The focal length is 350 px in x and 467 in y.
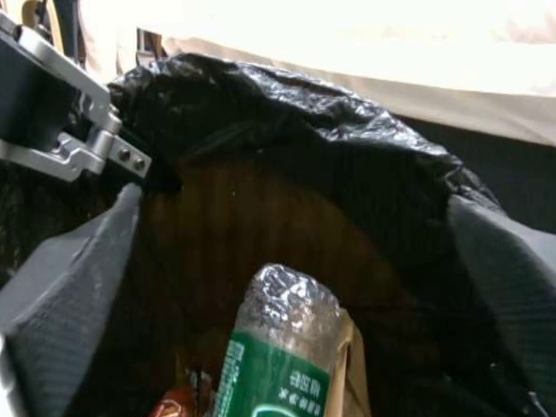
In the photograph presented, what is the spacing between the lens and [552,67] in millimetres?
356

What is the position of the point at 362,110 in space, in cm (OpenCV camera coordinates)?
(4.3, -3.8, 17.8)

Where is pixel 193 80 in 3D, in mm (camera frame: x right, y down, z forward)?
(-45, -51, 184)

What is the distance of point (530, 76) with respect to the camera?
0.370 m

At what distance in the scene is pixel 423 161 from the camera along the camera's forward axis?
0.162 meters

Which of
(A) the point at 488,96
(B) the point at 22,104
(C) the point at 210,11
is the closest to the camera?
(B) the point at 22,104

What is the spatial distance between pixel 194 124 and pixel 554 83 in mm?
377

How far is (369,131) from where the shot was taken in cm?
17.2

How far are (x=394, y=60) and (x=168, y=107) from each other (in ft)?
1.117

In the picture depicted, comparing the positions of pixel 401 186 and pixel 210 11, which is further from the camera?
pixel 210 11

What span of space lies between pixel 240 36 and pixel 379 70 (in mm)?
216

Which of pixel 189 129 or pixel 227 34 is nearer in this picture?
pixel 189 129

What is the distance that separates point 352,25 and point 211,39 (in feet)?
0.761

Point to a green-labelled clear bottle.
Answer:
(280, 367)

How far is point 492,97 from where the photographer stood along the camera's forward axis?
40.0 centimetres

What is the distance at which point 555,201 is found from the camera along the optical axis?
1.357 ft

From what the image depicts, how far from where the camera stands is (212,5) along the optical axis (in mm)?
535

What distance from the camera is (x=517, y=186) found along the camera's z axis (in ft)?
1.414
